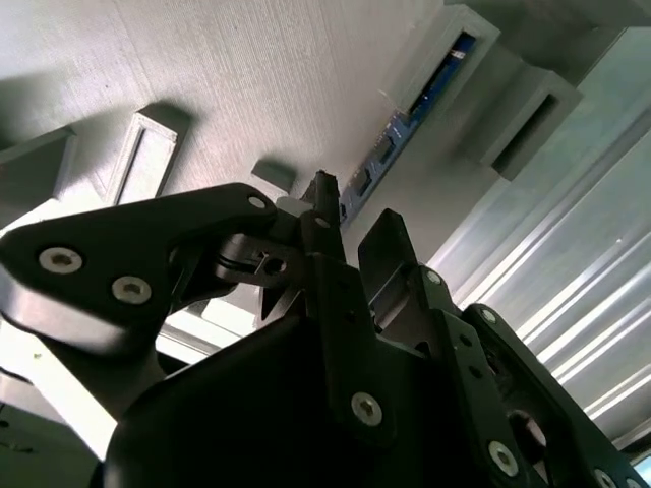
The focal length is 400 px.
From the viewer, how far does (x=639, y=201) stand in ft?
0.582

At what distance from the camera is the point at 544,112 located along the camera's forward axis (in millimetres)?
133

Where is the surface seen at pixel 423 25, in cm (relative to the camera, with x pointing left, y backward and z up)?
(-3.5, -14.0, 7.5)

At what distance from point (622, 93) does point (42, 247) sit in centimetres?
19.5

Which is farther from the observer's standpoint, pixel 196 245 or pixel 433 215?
pixel 433 215

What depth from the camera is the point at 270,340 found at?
0.080 metres

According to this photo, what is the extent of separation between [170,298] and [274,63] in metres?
0.106

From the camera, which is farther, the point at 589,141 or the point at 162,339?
the point at 162,339

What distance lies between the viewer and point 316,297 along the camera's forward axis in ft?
0.288

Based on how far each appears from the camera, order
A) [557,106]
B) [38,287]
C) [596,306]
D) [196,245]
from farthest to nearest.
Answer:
[596,306]
[557,106]
[196,245]
[38,287]

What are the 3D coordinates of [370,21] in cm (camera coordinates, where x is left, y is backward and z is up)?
(-1.6, -14.0, 7.7)

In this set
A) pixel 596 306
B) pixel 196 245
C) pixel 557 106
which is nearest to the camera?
pixel 196 245

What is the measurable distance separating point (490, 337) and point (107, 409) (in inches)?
3.80

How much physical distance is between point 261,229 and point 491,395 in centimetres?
6.9

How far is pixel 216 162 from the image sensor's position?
0.166 m

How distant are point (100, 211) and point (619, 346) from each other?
10.11 inches

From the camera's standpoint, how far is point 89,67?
14.8 centimetres

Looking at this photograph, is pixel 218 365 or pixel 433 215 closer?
pixel 218 365

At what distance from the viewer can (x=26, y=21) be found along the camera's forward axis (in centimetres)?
14.1

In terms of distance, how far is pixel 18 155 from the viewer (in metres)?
0.136

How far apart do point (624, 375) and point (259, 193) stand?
0.785 feet

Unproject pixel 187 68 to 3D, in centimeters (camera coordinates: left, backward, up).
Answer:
(5.0, -14.8, 6.4)

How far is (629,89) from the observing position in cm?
15.4
